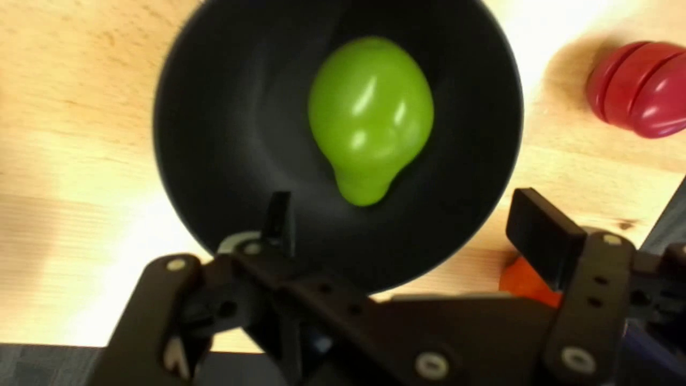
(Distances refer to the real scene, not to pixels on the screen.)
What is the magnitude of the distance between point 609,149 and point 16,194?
386 millimetres

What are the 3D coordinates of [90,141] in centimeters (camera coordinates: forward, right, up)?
(23.1, -14.8, 3.1)

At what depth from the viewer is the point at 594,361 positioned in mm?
69

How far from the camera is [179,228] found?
10.30 inches

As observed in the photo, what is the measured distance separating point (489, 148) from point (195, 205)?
15.3cm

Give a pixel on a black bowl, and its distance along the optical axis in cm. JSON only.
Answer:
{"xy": [214, 133], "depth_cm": 20.9}

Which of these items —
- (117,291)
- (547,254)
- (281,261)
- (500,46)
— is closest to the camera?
(281,261)

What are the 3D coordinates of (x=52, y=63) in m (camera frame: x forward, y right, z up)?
(0.213, -0.156, 0.071)

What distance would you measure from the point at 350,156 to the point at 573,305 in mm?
128

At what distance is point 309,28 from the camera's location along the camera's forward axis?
0.695ft

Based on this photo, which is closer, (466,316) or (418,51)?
(466,316)

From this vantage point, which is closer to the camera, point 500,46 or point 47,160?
point 500,46

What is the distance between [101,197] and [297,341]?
0.675ft

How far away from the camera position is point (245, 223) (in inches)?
8.70

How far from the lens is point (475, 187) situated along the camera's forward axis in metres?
0.22

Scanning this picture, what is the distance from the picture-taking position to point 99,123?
0.747ft

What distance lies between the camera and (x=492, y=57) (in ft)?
0.62

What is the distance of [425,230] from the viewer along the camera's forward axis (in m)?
0.23
